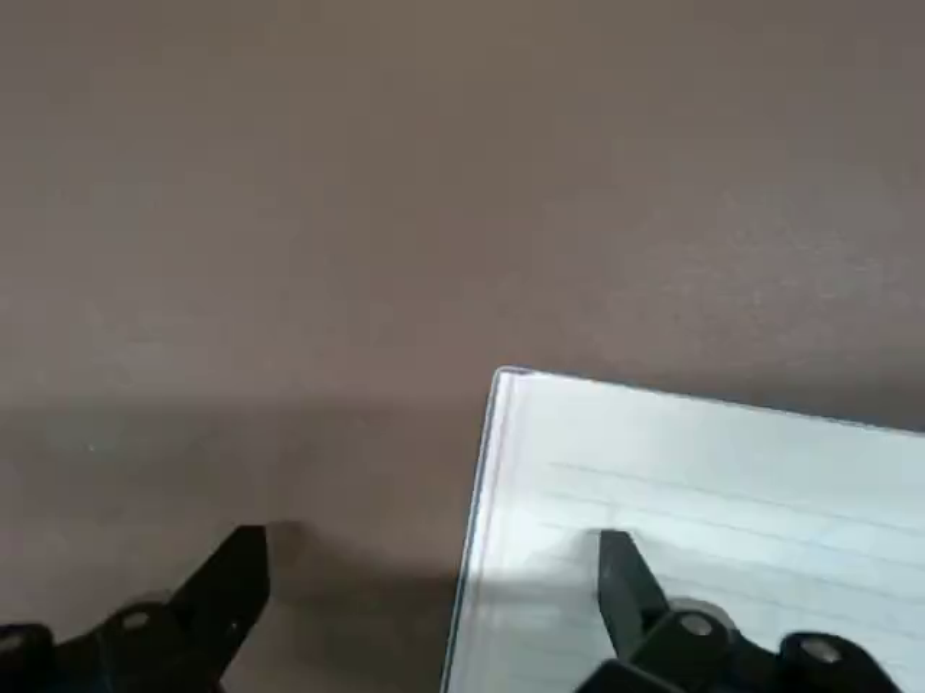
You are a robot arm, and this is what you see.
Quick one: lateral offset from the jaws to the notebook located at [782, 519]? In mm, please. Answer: That's 88 mm to the right.
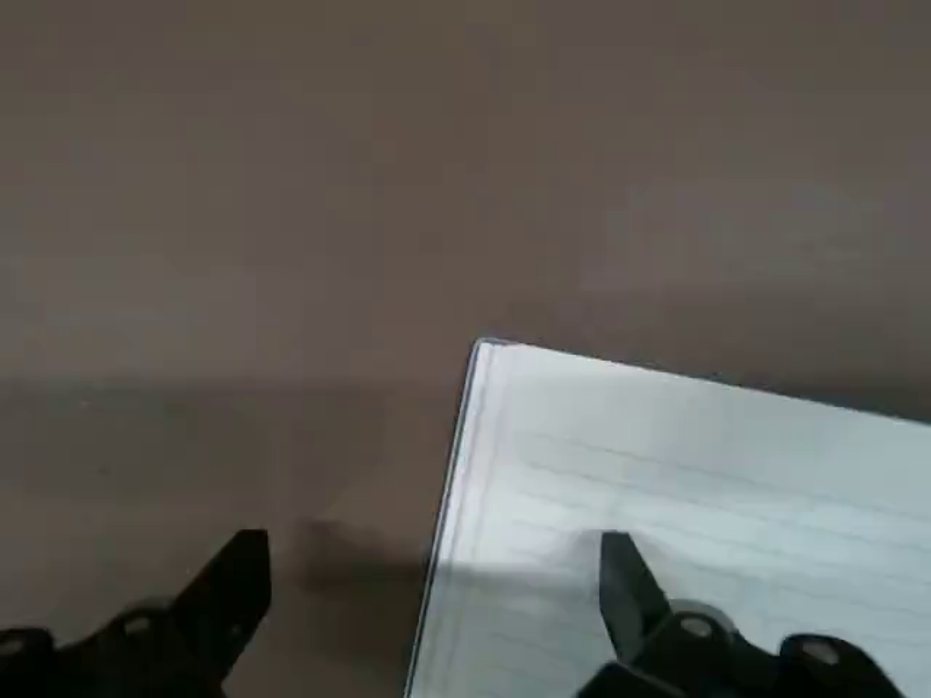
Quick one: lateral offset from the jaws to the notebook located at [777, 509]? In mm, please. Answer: That's 92 mm to the right.
